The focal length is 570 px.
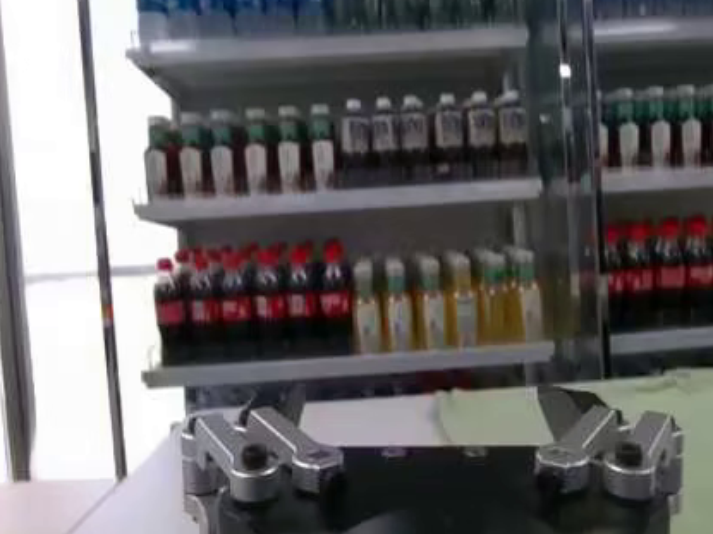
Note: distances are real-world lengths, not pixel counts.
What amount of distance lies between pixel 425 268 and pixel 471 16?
592mm

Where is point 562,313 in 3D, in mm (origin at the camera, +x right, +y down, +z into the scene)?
(439, 98, 1182)

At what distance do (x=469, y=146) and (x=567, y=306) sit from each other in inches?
16.26

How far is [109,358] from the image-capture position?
1.160 m

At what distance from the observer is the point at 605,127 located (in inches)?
49.70

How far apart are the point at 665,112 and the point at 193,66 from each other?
109.8cm

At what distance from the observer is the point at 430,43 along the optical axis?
123.6cm

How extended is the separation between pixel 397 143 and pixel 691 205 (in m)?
0.902

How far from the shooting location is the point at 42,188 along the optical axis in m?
1.887

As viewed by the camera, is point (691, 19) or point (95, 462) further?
point (95, 462)

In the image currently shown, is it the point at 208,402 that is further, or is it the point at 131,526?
the point at 208,402

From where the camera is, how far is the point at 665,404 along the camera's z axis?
1.984 ft

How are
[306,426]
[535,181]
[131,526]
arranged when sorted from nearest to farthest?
[131,526] < [306,426] < [535,181]

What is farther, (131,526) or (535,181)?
(535,181)

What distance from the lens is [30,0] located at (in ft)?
6.106

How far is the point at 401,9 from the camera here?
1.279 metres

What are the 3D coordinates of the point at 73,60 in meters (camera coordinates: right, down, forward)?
(-0.910, -0.664, 1.858)

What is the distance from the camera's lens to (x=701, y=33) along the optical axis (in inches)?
47.82

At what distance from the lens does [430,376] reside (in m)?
1.393

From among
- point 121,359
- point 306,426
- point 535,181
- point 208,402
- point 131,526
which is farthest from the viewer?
point 121,359

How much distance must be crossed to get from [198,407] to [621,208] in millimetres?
1267

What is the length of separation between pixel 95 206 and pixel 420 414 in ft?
2.673

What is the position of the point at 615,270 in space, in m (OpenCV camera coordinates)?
(0.581, 0.008, 1.234)
